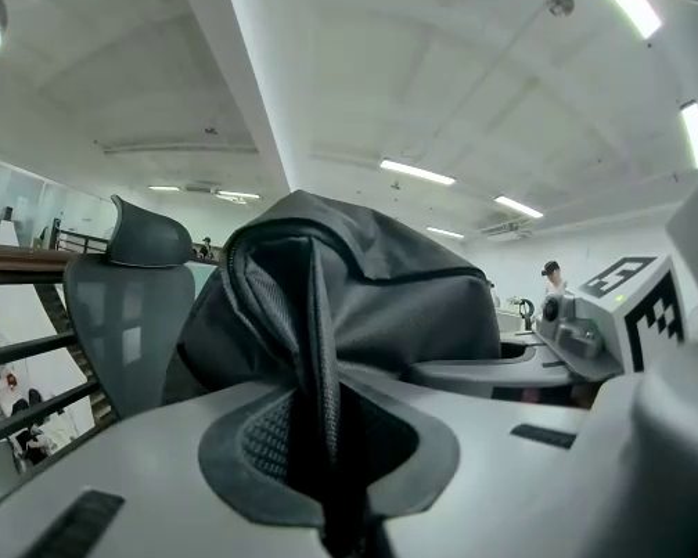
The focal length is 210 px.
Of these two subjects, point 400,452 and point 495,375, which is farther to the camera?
point 495,375

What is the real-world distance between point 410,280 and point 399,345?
0.046 m

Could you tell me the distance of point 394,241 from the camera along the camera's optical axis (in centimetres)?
15.8

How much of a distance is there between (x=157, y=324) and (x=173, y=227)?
306 mm

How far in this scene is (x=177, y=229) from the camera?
1.724 feet

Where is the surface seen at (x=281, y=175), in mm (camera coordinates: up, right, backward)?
(1224, -765, -2200)

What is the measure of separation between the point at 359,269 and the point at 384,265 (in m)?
0.023

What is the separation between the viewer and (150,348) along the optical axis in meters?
0.373

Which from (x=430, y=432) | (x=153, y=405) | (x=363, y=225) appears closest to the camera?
(x=430, y=432)

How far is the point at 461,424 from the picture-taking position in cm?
5.6

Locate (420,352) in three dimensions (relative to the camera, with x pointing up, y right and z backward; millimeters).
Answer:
(-53, 52, -147)

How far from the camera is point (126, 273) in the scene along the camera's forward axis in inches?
12.84

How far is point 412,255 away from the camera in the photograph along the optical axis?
158 mm

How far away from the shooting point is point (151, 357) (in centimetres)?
37.0

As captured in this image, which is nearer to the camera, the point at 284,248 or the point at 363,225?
the point at 284,248

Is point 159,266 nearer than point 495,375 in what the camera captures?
No

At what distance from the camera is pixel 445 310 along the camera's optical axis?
0.154m

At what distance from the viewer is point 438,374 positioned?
0.136m

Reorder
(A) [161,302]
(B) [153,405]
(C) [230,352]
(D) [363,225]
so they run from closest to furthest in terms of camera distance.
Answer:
(C) [230,352], (D) [363,225], (B) [153,405], (A) [161,302]

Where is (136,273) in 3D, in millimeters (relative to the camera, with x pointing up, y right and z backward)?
(8, -520, -363)

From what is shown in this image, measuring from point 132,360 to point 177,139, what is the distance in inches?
189.60

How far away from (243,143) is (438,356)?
177.92 inches
